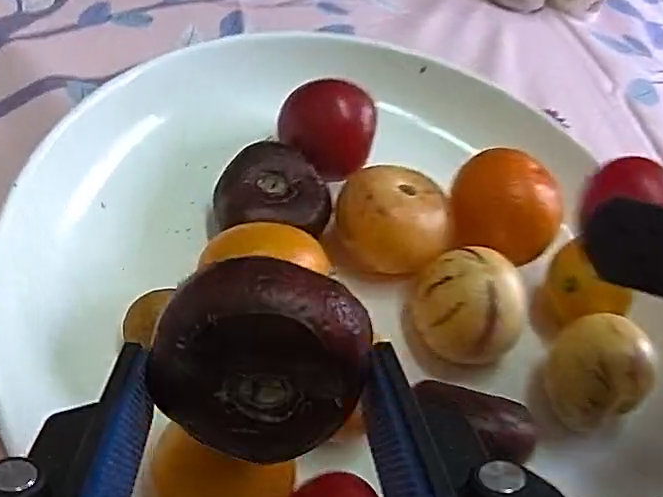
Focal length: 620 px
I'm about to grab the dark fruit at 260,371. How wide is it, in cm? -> 4.0cm
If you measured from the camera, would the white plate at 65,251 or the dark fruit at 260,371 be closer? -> The dark fruit
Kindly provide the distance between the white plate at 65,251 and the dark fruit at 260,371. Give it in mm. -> 109mm
